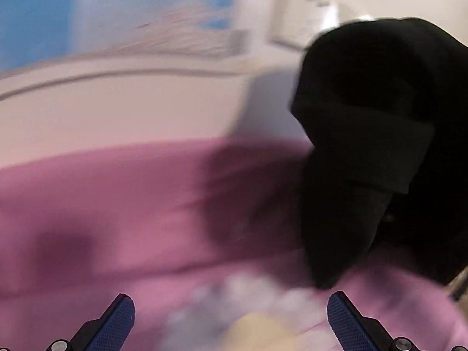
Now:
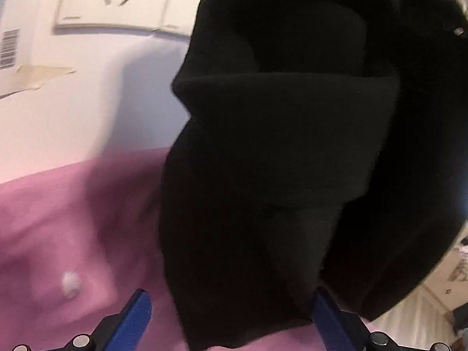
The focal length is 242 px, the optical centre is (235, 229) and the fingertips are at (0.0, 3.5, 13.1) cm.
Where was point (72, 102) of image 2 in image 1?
[269, 95]
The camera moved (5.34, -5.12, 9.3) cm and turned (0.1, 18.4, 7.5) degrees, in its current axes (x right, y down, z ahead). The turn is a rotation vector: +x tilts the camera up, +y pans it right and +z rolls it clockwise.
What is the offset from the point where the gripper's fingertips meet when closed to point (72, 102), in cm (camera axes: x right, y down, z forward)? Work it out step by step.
In image 1: (269, 95)
Lens distortion: too large to triangulate
Depth by eye ≈ 14.8 cm
Right of the camera ≈ -13.7 cm
Down from the camera ≈ -10.7 cm
Offset = (right, down, depth) − fingertips = (-13.7, -10.7, 14.8) − (0.0, 3.5, 13.1) = (-13.7, -14.2, 1.7) cm
Between the fingers? no
